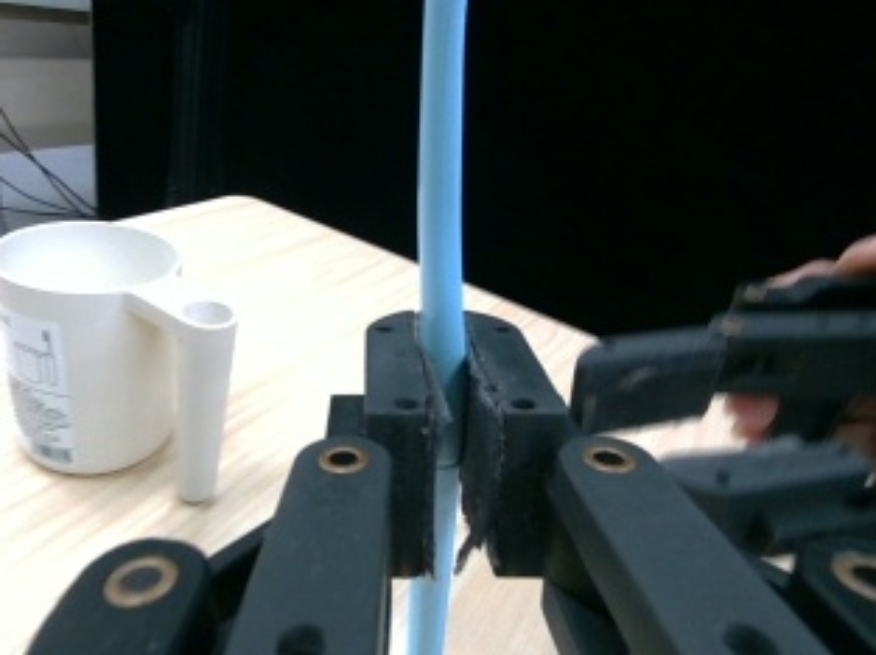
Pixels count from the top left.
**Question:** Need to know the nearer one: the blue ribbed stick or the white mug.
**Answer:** the blue ribbed stick

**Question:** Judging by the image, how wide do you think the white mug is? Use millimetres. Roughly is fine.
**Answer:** roughly 91mm

